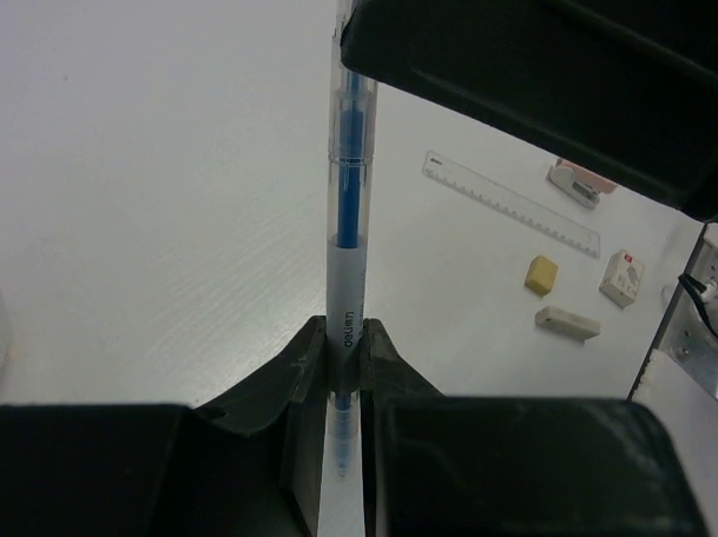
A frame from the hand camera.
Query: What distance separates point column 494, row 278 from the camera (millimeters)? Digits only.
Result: 412
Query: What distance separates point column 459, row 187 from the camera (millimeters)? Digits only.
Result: 450
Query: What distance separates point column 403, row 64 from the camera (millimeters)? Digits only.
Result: 84
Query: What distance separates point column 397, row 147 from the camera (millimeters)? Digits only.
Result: 448
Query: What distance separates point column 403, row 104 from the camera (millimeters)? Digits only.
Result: 480
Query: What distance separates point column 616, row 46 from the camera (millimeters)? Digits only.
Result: 87
